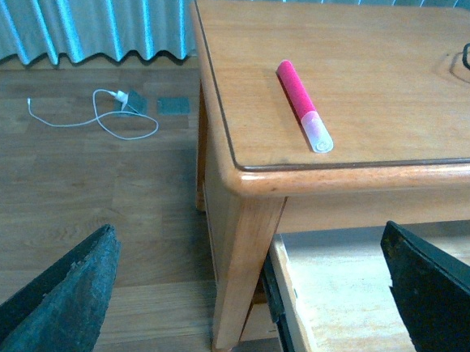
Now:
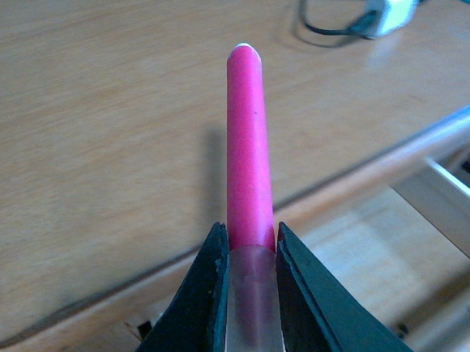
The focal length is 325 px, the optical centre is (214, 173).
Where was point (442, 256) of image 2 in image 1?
out of view
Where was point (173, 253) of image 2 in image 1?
[352, 161]
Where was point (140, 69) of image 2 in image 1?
[328, 64]
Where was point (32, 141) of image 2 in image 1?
[255, 82]
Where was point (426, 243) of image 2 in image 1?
out of view
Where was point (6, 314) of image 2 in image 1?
[248, 155]
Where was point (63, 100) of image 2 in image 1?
[274, 67]
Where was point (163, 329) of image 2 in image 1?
on the gripper
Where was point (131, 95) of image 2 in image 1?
[322, 76]
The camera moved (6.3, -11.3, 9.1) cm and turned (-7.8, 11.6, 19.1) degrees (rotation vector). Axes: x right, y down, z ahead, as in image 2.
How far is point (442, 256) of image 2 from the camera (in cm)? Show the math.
Match in image 1: out of view, so can't triangulate
Depth ≈ 36.5 cm
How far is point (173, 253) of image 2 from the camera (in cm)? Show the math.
Match in image 1: (352, 161)
Lens distortion: small
With the camera's turn undone = (352, 161) rotated by (7.8, -11.6, -19.1) degrees = (265, 86)
Disparity in y = 86 − 253 = -167 px
Pixels from centre = 86 − 173 = -87 px
Depth = (focal length × move down − pixels from centre × move ahead) / disparity = (325 × (-11.3) − (-87) × 9.1) / (-167) = (-3672.5 − (-791.7)) / (-167) = -2880.8 / (-167) = 17.3 cm
